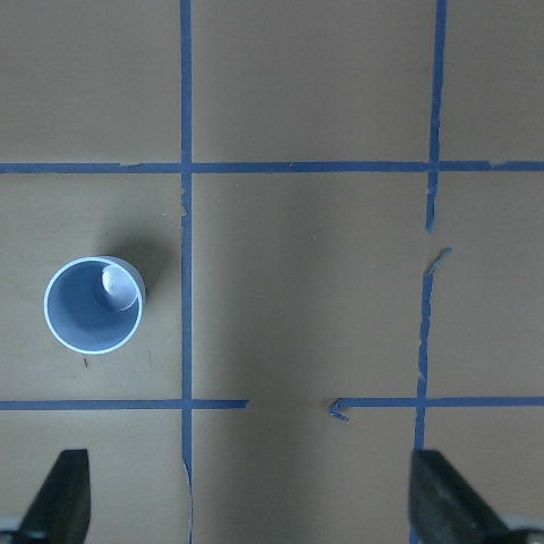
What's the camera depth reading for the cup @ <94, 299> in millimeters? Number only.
522
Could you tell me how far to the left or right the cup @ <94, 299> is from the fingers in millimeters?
left: 125
